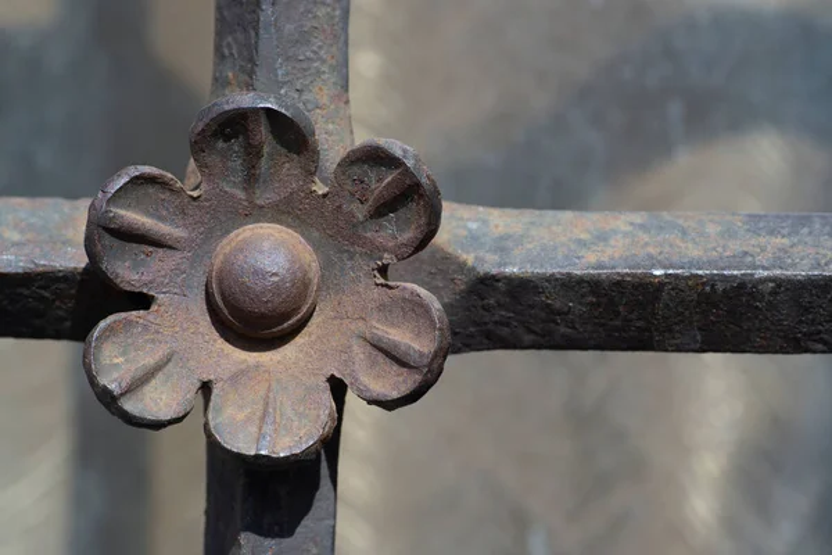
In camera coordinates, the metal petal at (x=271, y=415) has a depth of 34 cm.
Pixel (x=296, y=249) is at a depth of 34 cm.
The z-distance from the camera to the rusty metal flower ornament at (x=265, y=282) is 34 cm.
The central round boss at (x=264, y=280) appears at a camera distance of 34 cm.
